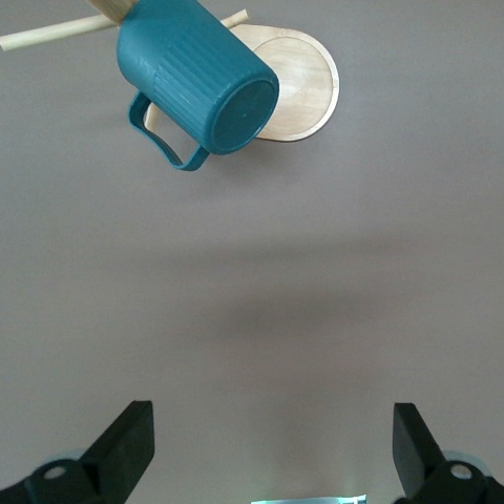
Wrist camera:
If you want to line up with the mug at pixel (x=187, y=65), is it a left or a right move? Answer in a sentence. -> For alignment with the mug at pixel (x=187, y=65), the direction of travel is left.
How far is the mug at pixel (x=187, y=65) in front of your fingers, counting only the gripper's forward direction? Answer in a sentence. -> The approach depth from the fingertips to the mug at pixel (x=187, y=65) is about 4.5 in.
